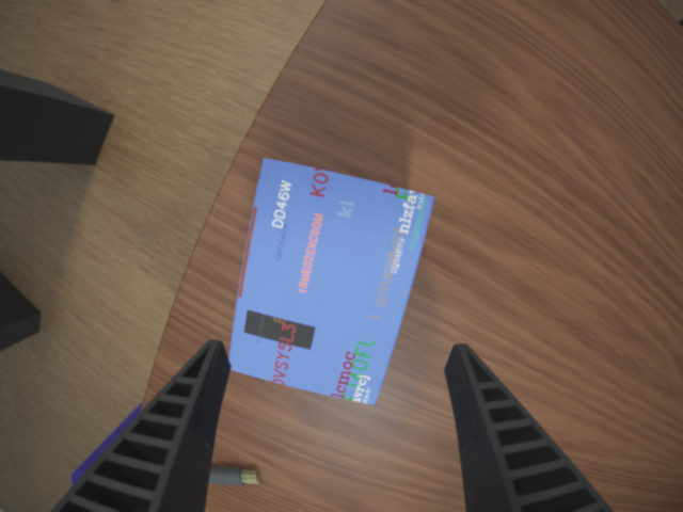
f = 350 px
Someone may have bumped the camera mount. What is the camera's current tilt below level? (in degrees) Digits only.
80
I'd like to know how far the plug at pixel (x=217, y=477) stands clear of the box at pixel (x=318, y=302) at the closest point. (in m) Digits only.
0.150
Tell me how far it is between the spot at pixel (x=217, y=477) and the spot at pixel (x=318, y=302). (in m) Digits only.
0.232
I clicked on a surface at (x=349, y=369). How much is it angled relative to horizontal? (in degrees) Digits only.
0
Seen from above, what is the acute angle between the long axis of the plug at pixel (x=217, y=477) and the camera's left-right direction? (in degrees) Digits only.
10
